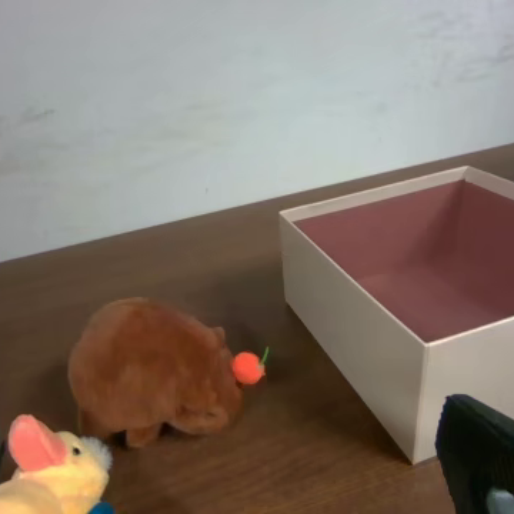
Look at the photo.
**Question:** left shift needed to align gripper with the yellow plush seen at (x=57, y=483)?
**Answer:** Yes.

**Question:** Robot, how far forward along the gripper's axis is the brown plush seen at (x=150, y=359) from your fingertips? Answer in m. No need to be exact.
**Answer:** 0.16 m.

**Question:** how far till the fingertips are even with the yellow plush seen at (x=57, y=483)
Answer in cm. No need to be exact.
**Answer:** 9 cm.

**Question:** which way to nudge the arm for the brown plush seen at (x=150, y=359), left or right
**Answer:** Left.

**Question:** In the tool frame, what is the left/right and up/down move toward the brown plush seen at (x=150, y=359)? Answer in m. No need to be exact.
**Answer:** 0.04 m to the left / 0.11 m down.

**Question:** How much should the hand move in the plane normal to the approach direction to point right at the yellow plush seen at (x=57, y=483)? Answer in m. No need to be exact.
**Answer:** 0.09 m to the left / 0.14 m down.

